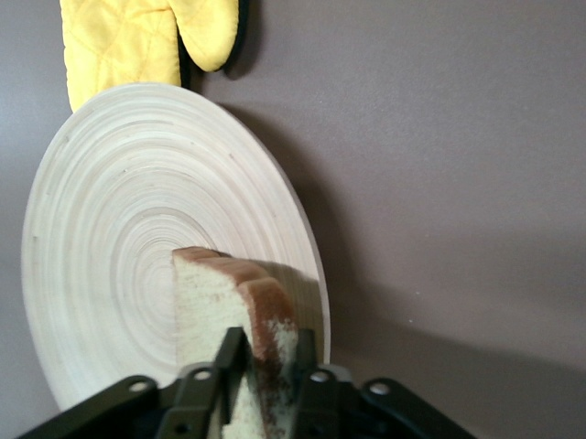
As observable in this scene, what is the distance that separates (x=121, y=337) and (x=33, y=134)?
0.26 meters

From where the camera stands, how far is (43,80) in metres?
0.36

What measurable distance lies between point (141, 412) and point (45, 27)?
1.351ft

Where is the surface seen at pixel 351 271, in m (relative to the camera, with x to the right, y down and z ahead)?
(0.033, 0.030, 0.208)

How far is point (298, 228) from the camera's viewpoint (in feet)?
0.61

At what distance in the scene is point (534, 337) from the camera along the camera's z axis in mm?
164

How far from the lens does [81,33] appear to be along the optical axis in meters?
0.26

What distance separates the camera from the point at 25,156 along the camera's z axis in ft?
1.30

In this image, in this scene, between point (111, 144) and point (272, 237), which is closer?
point (272, 237)

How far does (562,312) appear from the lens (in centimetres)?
15.8

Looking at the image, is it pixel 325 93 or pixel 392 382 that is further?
pixel 325 93

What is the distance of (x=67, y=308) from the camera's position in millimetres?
309

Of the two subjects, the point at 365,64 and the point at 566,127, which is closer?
the point at 566,127

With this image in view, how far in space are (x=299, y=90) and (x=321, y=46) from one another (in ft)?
0.09

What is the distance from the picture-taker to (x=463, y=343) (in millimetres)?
180

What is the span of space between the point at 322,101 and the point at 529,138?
4.24 inches

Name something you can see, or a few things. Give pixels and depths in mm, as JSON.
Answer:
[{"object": "plate", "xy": [119, 219], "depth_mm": 273}, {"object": "bread", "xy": [229, 311], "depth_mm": 164}]

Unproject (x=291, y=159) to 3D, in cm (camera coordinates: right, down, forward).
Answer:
(-0.2, -3.8, 22.2)
